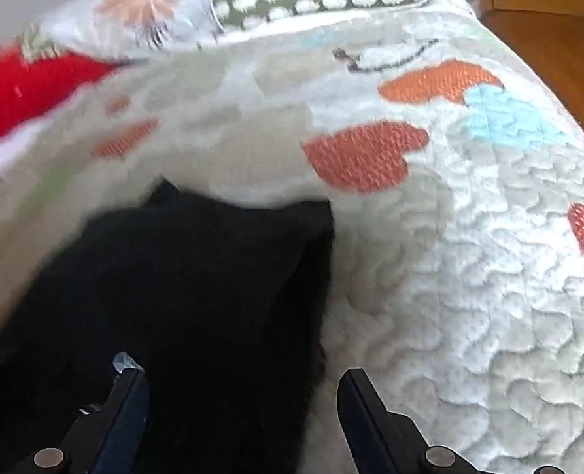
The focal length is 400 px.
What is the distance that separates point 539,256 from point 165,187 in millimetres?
235

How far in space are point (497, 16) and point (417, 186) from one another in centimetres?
263.4

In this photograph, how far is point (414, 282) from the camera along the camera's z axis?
0.192m

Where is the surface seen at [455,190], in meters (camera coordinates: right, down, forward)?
(0.101, -0.030, 0.234)

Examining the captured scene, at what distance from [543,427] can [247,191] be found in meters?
0.233

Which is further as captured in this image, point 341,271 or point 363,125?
point 363,125

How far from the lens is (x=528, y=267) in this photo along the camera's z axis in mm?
181

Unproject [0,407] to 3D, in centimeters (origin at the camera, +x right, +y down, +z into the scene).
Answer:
(-14.5, 8.4, 15.0)

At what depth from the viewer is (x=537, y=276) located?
0.576ft

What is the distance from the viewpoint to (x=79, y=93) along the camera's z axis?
2.353ft

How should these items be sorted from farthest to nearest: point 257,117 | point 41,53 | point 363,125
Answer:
point 41,53
point 257,117
point 363,125

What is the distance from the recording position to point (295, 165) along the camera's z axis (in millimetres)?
289

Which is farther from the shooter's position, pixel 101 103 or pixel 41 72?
pixel 41 72

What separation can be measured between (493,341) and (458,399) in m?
0.032

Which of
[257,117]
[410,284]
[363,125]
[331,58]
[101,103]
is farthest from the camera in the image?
[101,103]

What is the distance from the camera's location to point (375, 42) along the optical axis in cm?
45.0

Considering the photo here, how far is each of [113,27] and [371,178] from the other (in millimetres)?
670

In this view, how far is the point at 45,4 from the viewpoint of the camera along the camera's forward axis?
1749 millimetres

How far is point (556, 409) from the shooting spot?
0.127 metres

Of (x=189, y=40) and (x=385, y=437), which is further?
(x=189, y=40)

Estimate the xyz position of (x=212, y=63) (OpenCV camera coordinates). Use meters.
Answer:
(-0.107, -0.253, 0.535)

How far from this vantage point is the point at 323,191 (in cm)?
25.9

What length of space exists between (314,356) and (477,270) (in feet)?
0.304
